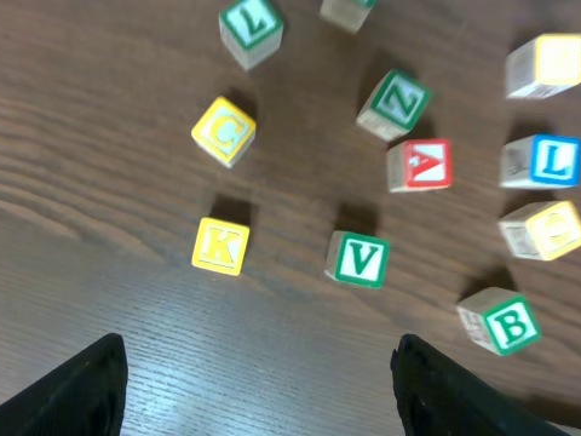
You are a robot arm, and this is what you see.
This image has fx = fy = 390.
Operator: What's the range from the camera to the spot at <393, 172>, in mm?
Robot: 266 millimetres
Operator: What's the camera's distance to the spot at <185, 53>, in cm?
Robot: 26.5 centimetres
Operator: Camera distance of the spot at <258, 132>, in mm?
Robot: 270 millimetres
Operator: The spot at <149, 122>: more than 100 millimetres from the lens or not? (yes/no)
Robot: yes
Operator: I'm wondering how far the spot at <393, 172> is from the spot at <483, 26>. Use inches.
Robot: 5.0 inches
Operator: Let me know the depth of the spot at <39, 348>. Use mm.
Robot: 251 millimetres
